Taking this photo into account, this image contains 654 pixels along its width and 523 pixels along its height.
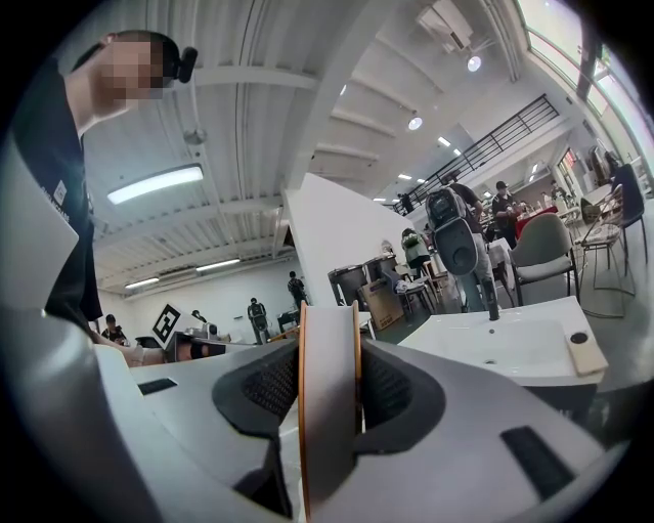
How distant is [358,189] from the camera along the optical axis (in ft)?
22.646

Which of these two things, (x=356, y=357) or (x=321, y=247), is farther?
(x=321, y=247)

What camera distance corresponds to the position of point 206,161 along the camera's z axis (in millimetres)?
1244

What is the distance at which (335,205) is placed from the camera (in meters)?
3.290

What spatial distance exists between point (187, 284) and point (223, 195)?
341.6 centimetres

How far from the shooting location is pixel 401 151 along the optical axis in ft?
16.459

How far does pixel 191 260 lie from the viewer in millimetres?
3213

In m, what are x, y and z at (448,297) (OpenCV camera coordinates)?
(2.060, 0.609, 2.181)

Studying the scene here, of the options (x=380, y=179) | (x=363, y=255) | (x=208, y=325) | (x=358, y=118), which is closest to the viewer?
(x=208, y=325)

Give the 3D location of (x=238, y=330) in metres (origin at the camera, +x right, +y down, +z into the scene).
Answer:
(-2.567, 1.990, 3.965)

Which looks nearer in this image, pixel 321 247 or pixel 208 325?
pixel 208 325

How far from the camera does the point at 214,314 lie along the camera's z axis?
3.788m

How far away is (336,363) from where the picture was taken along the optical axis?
80 millimetres

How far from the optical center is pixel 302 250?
2.062 m

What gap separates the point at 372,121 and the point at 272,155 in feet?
14.762

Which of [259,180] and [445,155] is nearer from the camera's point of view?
[259,180]

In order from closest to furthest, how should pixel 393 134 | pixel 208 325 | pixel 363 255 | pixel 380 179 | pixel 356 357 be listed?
pixel 356 357
pixel 208 325
pixel 363 255
pixel 393 134
pixel 380 179

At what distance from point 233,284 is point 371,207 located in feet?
14.946

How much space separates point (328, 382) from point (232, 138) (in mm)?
2123

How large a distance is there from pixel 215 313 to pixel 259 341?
1505mm

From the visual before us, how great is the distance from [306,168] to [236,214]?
5.410ft

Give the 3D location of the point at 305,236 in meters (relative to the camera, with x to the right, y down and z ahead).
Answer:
(-0.300, -0.343, 2.138)

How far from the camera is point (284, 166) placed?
1971 mm
